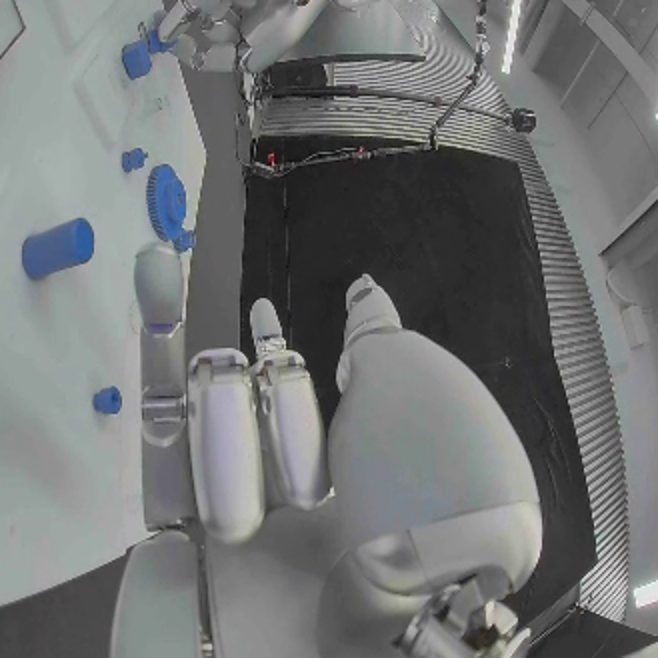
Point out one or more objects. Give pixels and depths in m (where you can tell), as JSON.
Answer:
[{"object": "blue gear", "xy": [169, 203], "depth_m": 0.211}, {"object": "thick blue cylinder", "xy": [59, 245]}]

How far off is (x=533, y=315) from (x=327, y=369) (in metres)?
0.887

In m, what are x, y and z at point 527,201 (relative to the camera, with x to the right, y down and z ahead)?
(1.001, -0.533, 1.098)

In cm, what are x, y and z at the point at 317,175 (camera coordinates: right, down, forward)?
(-5.2, -49.8, 103.2)

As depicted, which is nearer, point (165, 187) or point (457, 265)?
point (165, 187)

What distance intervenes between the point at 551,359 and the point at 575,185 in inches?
55.53

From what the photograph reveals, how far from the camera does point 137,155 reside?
15.8cm

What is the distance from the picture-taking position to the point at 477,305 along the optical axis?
0.941m

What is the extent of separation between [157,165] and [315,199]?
0.853 metres

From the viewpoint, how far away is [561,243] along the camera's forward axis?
1.120 meters

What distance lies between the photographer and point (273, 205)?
992 millimetres

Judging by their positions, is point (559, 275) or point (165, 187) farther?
point (559, 275)

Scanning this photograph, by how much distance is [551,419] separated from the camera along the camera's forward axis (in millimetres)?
847

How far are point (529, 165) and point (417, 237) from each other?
1022 mm

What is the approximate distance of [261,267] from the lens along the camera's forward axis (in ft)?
3.075

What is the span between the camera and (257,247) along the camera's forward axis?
951mm

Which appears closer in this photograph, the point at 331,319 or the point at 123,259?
the point at 123,259

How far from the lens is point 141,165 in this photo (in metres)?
0.162
